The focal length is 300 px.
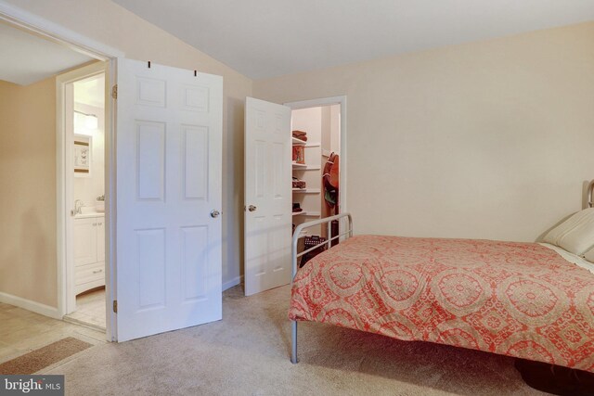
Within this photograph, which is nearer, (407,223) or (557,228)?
(557,228)

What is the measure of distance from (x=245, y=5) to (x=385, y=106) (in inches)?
64.4

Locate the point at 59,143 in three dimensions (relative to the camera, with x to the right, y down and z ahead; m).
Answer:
(-2.04, -0.47, 2.61)

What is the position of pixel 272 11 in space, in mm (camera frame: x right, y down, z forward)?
(-187, -1417, 2301)

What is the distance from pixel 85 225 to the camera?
3.22m

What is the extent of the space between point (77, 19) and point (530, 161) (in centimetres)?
358

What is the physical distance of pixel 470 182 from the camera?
2791 millimetres

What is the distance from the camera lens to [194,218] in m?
2.42

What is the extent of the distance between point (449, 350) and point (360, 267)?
0.96m

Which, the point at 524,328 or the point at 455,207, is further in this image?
the point at 455,207

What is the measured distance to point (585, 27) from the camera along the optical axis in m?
2.43

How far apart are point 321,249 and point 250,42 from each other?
2.58m

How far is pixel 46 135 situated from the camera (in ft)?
8.91

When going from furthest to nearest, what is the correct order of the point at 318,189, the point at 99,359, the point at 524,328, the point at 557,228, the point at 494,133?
the point at 318,189 > the point at 494,133 > the point at 557,228 > the point at 99,359 > the point at 524,328

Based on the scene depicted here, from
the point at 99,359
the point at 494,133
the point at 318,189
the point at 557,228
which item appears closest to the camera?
the point at 99,359

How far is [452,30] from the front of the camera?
2.55m

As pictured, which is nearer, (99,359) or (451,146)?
(99,359)

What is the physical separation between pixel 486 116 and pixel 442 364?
6.97ft

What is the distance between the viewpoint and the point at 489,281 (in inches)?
56.7

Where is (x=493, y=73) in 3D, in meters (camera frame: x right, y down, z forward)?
(1.75, -1.11, 2.70)

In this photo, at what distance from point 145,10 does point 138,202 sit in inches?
57.0

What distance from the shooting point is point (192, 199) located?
7.89 feet

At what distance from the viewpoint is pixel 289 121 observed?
3504 mm
